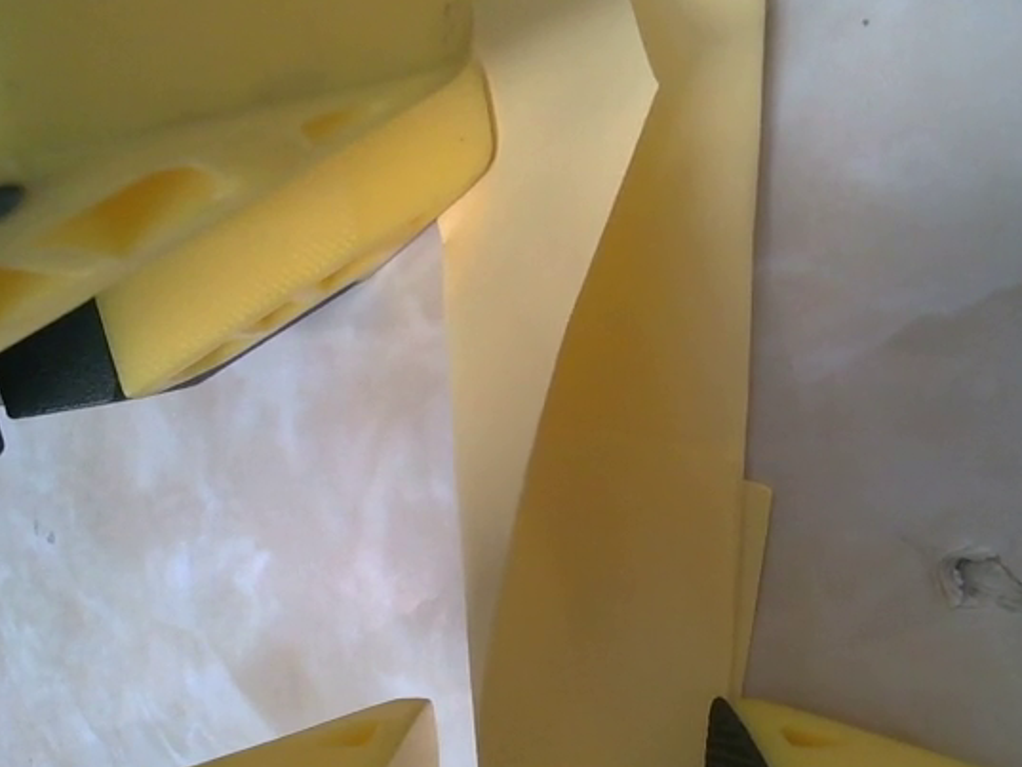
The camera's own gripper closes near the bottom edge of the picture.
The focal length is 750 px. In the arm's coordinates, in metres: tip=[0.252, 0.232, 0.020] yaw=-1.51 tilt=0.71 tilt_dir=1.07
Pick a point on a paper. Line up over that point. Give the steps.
Paper: at (615, 625)
Where the gripper would land: (620, 710)
Offset right in the image ≈ 0.000 m
Offset up in the image ≈ 0.012 m
Image right, in the arm's axes = (cos(yaw), sin(yaw)) = (cos(-1.51), sin(-1.51)) = (0.061, -0.998)
Image up, in the arm's axes = (-sin(yaw), cos(yaw)) = (0.998, 0.061)
Move = offset right · image right + offset up · image up = 0.000 · (0.061, -0.998) + 0.012 · (0.998, 0.061) = (0.012, 0.001) m
New position = tip + move = (0.252, 0.232) + (0.012, 0.001) = (0.264, 0.233) m
Distance to move = √(0.012² + 0.001²) = 0.012 m
Lined up to begin with (within 0.02 m)? 0.012 < 0.02, so yes
